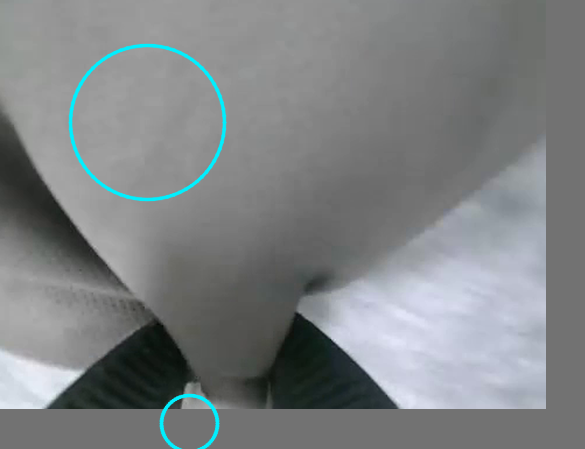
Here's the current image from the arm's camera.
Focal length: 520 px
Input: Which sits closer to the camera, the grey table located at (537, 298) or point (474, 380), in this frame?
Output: I'd say the grey table located at (537, 298).
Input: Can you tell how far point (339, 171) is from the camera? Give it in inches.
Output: Roughly 4.1 inches.
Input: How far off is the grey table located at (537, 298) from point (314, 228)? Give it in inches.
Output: Close to 2.3 inches.
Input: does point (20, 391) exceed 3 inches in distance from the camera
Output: Yes.
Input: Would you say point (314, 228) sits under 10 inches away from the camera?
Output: Yes.
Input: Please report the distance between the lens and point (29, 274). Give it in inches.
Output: I'd estimate 4.7 inches.
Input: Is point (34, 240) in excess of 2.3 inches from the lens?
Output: Yes.
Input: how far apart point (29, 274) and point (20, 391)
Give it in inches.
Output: Estimated: 2.4 inches.
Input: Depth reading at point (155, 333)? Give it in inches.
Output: About 4.5 inches from the camera.
